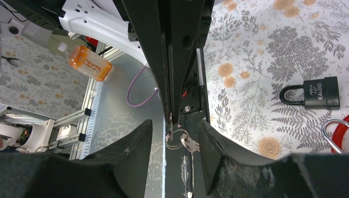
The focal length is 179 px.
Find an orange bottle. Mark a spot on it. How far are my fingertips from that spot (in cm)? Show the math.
Where the fingertips would meet: pixel (175, 122), depth ≈ 14.9 cm
Orange bottle: pixel (89, 62), depth ≈ 69.4 cm
Ahead = object depth - fingertip depth = 69.4 - 14.9 = 54.5 cm
Right of the fingertips ≈ -33.7 cm
Down from the fingertips ≈ -16.7 cm
Straight-line distance = sqrt(ahead^2 + right^2 + down^2) = sqrt(54.5^2 + (-33.7)^2 + (-16.7)^2) = 66.2 cm
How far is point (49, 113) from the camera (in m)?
1.79
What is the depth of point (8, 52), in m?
1.66
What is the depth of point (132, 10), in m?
0.10
